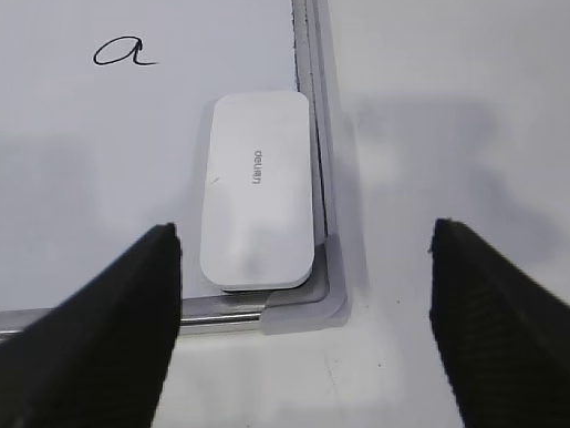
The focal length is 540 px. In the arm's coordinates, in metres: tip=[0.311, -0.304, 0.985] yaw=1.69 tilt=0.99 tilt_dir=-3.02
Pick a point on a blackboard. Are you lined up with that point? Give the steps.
Blackboard: pixel (85, 185)
Spot straight below the gripper: (299, 390)
Offset right in the image ≈ -0.136 m
Offset up in the image ≈ 0.124 m
Image right, in the arm's axes = (cos(yaw), sin(yaw)) = (cos(1.69), sin(1.69)) = (-0.119, 0.993)
Image up, in the arm's axes = (-sin(yaw), cos(yaw)) = (-0.993, -0.119)
Move = offset right * image right + offset up * image up = -0.136 * (-0.119, 0.993) + 0.124 * (-0.993, -0.119) = (-0.107, -0.150) m
Target = tip + move = (0.311, -0.304) + (-0.107, -0.150) = (0.204, -0.454) m
Length of the move = sqrt((-0.107)^2 + (-0.150)^2) = 0.184 m
Lined up (within 0.02 m)? 0.184 >= 0.02, so no
